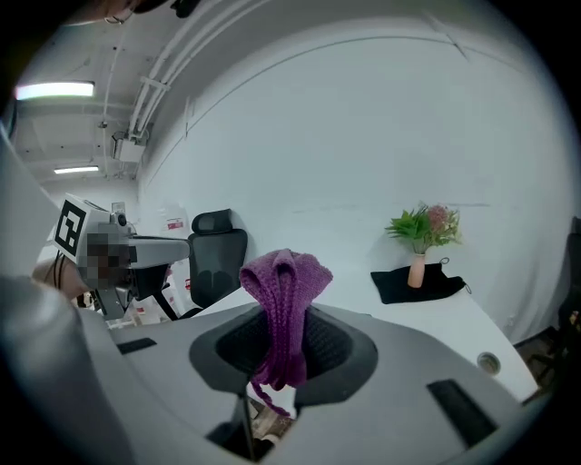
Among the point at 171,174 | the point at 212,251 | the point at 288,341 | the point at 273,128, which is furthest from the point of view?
the point at 171,174

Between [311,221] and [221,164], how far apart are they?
31.79 inches

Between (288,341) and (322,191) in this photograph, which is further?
(322,191)

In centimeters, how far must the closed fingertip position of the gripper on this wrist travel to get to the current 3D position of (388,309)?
41.8

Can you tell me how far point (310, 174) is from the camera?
2.126ft

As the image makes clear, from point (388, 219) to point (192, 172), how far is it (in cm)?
161.6

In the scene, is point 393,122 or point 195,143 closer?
point 393,122

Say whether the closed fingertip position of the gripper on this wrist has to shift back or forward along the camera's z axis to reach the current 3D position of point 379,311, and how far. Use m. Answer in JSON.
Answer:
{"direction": "forward", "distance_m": 0.224}

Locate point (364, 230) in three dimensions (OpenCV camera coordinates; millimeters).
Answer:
(337, -17, 577)

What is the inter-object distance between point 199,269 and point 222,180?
0.676 meters

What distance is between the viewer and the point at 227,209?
892mm

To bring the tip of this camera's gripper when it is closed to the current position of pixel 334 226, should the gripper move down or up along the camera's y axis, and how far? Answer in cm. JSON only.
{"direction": "up", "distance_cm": 8.8}

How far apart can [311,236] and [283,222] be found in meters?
0.176

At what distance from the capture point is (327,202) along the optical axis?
635 millimetres

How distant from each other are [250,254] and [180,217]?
98.6 cm

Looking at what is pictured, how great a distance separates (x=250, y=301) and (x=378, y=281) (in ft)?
1.652

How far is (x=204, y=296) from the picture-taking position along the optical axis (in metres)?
0.828

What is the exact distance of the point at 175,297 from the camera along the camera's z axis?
1.214 metres

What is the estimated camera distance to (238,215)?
90.5cm

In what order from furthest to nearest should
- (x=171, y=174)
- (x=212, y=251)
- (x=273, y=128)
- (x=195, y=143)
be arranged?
(x=171, y=174), (x=195, y=143), (x=212, y=251), (x=273, y=128)

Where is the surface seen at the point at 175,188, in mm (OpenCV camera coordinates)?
(-1392, -555, 1341)

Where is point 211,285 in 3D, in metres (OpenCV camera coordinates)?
(-0.537, 0.355, 0.839)

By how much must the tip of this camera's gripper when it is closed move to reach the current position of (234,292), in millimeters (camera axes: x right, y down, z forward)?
(-222, 191, 414)

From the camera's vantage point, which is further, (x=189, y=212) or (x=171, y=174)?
(x=171, y=174)

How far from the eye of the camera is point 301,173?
2.188 feet

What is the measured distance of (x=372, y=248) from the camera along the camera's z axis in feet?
1.875

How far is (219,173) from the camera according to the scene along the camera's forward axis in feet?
3.071
